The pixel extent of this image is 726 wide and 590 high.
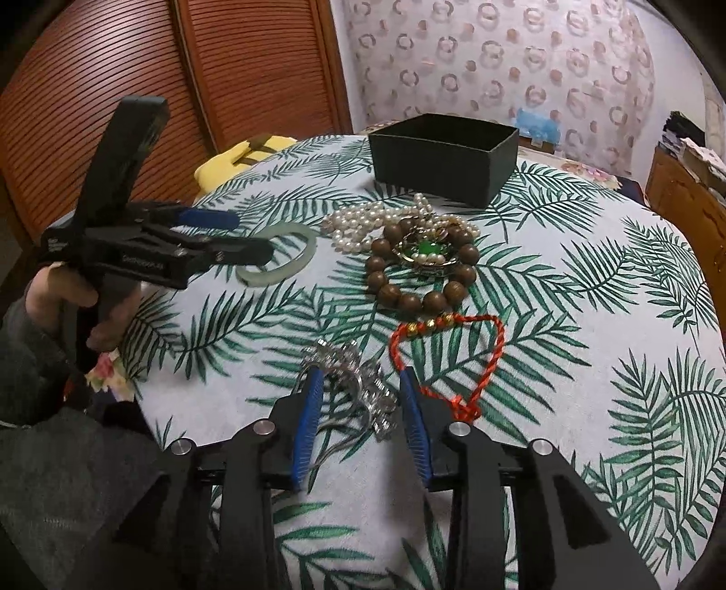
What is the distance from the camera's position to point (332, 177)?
1.026ft

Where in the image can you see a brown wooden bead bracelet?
(421,272)

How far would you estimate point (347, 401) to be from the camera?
0.133m

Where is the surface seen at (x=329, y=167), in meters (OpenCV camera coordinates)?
(-0.043, -0.185, 0.339)

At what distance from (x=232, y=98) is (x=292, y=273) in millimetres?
971

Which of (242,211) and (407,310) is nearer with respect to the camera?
(407,310)

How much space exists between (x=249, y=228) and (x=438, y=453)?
0.267 m

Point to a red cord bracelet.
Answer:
[448,349]

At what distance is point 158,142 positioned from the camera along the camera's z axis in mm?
592

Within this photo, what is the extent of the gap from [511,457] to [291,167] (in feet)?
1.382

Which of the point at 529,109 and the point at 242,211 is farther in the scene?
the point at 529,109

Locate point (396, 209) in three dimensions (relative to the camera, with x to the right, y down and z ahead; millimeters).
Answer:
(30, -84, 231)

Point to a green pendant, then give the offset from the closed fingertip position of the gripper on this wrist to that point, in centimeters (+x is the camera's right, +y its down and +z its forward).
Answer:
(427, 250), offset (4.3, -7.4, 5.1)

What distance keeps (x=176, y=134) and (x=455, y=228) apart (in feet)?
3.147

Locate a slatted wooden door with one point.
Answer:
[137,88]

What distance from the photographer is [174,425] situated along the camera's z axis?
0.129 meters

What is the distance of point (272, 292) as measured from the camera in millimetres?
194

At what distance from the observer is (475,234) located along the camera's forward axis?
0.198 meters

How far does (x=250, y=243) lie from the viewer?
160 millimetres

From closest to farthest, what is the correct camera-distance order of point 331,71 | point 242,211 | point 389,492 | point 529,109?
point 389,492 < point 242,211 < point 331,71 < point 529,109

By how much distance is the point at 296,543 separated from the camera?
0.284 ft
